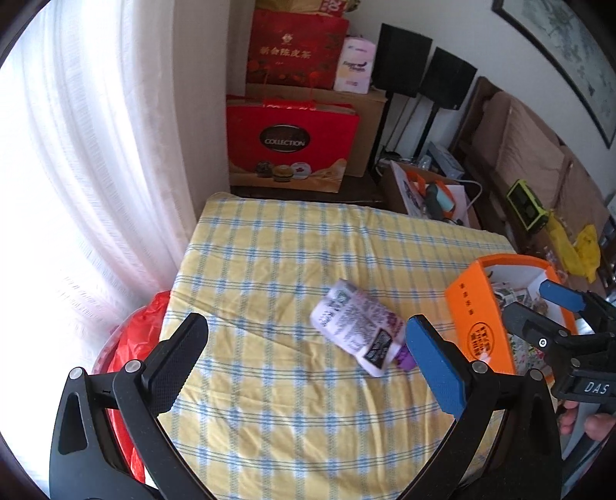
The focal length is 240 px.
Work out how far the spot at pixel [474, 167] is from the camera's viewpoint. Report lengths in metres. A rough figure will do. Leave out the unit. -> 0.73
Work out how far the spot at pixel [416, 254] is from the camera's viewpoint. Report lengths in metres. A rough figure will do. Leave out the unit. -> 0.31
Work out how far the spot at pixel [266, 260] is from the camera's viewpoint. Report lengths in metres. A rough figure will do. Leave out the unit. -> 0.28
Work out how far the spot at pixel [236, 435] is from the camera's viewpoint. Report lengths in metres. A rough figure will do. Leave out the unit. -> 0.16
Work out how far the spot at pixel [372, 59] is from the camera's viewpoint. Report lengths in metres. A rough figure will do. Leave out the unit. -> 0.45
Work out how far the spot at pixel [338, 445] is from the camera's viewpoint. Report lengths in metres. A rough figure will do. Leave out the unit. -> 0.16
